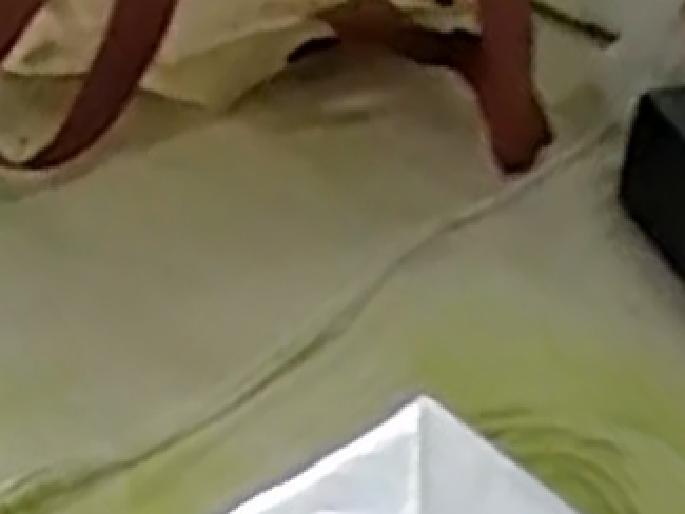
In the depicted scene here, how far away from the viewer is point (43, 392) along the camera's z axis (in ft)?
1.783

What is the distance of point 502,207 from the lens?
65.7cm

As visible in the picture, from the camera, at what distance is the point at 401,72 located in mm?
743

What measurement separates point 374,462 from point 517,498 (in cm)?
4.6

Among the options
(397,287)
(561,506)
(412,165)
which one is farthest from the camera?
(412,165)

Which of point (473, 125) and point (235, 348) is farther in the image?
point (473, 125)

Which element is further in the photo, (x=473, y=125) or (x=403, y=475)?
(x=473, y=125)

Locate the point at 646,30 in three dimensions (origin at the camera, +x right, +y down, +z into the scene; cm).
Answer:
(12.6, -9.5, 71.4)

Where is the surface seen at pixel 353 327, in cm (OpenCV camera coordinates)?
(0.4, 2.5, 59.5)

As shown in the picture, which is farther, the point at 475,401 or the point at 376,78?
the point at 376,78

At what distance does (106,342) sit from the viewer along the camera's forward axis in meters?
0.563

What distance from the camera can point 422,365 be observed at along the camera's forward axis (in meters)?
0.590

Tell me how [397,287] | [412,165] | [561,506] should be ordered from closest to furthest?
[561,506] → [397,287] → [412,165]

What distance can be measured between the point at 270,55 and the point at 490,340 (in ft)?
0.592

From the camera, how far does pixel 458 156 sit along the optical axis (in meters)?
0.690

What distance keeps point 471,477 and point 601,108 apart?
8.74 inches

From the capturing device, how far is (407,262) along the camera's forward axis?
0.625 m

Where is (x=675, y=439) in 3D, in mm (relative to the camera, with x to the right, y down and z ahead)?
(109, 60, 569)

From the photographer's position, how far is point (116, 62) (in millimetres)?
631

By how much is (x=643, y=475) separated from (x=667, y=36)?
0.748ft

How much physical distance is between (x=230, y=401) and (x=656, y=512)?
0.140m

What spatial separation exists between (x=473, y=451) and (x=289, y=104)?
21.9 centimetres

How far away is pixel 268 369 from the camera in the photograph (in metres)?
0.573
